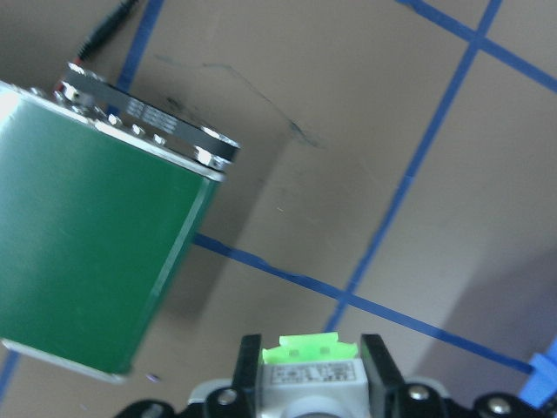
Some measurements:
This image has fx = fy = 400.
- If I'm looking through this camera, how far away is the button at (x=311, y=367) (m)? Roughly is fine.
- Approximately 0.14 m.
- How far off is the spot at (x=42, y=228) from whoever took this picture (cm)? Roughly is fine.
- That's 25 cm.
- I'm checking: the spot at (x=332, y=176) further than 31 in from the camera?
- No.
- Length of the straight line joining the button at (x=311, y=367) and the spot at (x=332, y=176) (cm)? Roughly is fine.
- They're about 21 cm apart.
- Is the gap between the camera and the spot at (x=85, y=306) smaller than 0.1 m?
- No.
